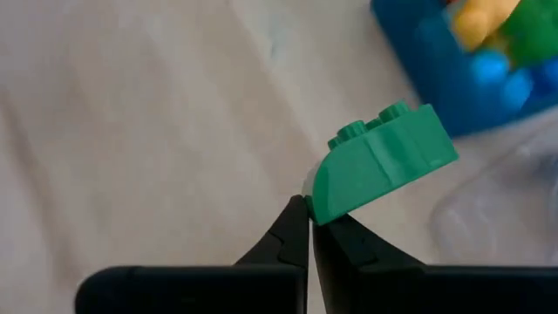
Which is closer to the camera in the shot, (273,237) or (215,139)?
(273,237)

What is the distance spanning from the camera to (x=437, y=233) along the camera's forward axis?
0.778 ft

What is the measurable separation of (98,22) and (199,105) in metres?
0.105

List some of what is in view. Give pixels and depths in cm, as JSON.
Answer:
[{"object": "green brick", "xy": [383, 161], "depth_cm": 8.5}]

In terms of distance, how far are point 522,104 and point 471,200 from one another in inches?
3.51

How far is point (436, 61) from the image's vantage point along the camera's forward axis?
0.235 m

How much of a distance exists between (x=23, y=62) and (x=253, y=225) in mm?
205

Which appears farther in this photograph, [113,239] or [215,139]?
[215,139]

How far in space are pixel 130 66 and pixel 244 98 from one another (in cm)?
9.2

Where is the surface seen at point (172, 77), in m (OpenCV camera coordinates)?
(-0.086, -0.066, 0.225)

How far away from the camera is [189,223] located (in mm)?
200

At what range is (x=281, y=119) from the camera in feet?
0.772

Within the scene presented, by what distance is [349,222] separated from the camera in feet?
0.261

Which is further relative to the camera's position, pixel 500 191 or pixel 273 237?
pixel 500 191

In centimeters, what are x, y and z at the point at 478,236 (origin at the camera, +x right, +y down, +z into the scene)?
(17.2, 6.7, 24.4)

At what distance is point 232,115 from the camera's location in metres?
0.227

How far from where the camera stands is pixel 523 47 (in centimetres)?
22.5

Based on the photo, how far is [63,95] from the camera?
0.670 ft
